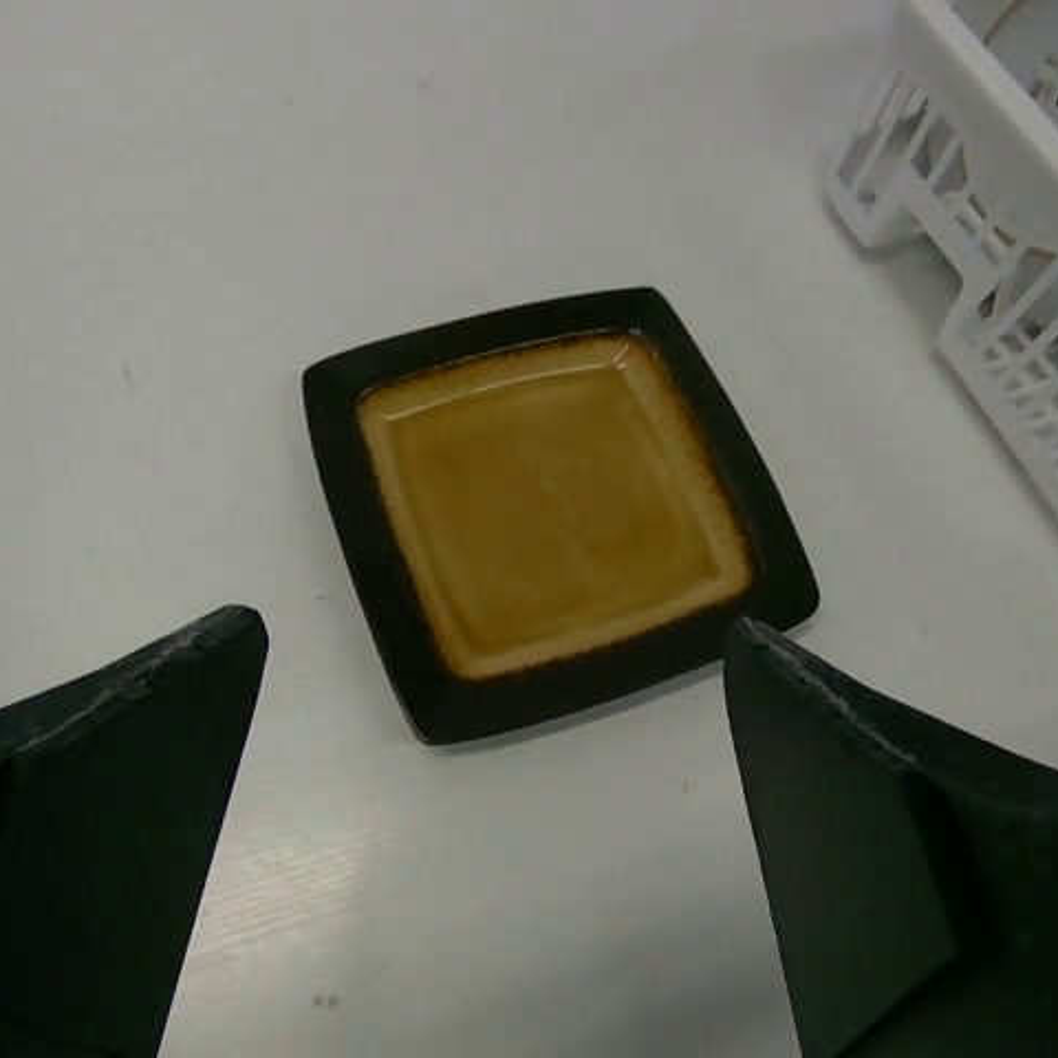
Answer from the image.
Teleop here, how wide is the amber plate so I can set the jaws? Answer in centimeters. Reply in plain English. I'd put it at 19.6 cm.
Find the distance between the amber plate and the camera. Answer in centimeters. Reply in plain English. The depth is 40.7 cm.
